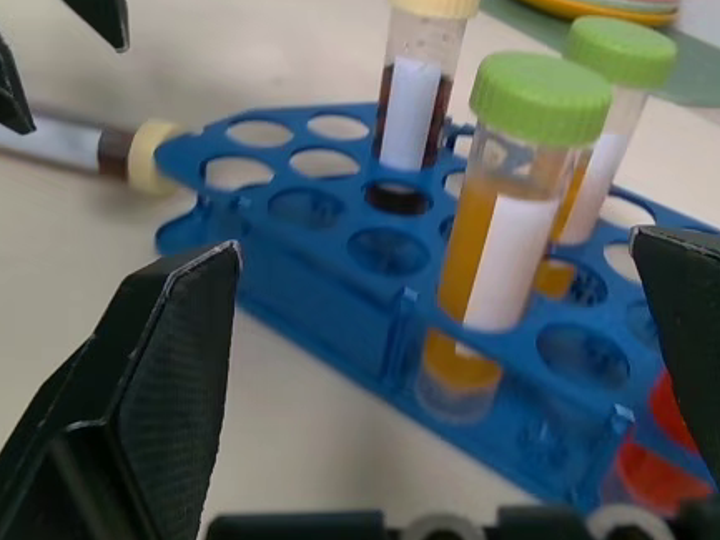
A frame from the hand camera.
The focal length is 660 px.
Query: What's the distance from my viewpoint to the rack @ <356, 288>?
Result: 0.206 m.
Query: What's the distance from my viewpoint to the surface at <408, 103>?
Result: 0.243 m.
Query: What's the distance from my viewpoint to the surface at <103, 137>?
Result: 0.283 m.
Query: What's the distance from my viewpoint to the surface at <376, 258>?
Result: 0.224 m.
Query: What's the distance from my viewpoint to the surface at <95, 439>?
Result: 0.062 m.
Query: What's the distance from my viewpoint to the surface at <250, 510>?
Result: 0.183 m.
